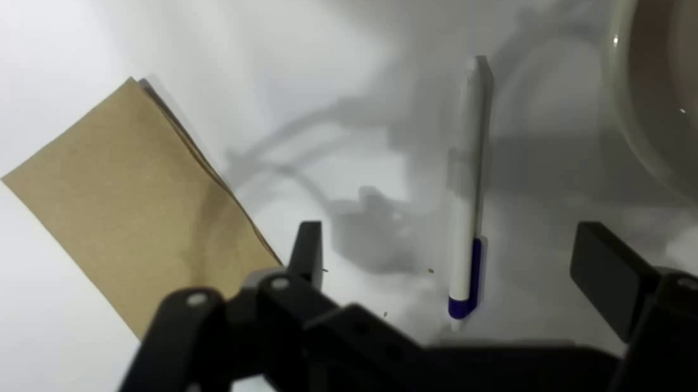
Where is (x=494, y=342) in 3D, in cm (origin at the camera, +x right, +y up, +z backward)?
(8.2, -8.3, -26.2)

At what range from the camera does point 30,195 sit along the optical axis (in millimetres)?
259

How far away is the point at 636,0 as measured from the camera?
0.15 metres

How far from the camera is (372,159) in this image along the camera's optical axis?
0.766ft

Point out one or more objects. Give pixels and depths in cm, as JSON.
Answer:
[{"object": "marker", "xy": [464, 210], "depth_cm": 23.6}, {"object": "pale round bowl", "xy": [641, 128], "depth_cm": 16.6}]

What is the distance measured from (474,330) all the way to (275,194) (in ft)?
0.44

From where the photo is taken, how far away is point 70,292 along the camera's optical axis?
27.9 centimetres

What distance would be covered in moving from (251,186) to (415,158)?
8.7 centimetres

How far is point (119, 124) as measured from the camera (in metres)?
0.24

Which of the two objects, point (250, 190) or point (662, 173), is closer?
point (662, 173)

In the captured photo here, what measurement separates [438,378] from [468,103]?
0.546ft

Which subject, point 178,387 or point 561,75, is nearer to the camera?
point 178,387

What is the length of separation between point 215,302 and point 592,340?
228mm

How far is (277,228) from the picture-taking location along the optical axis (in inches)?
9.91

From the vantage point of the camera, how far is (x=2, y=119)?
24.7 cm

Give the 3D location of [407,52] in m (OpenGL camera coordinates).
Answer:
(0.027, 0.067, -0.215)

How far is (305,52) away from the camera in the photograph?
21.9cm

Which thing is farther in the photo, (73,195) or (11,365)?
(11,365)
